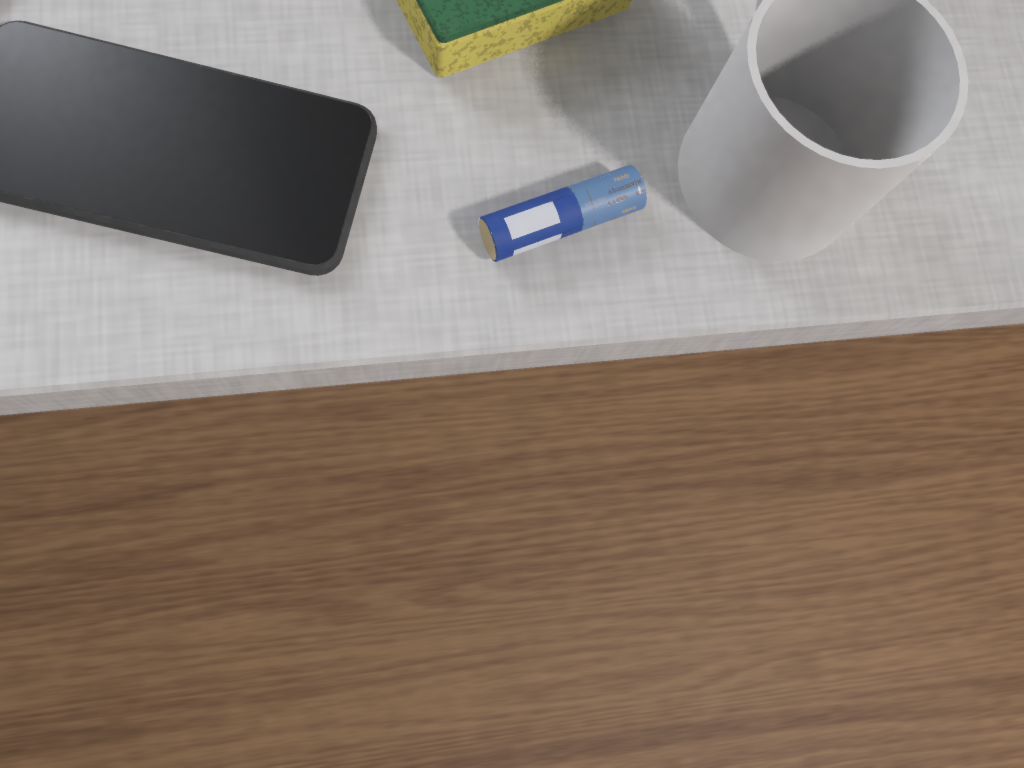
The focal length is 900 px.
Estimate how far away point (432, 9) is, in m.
0.345
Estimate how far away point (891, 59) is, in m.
0.334
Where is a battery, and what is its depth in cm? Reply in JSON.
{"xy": [562, 212], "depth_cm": 34.2}
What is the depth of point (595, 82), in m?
0.379
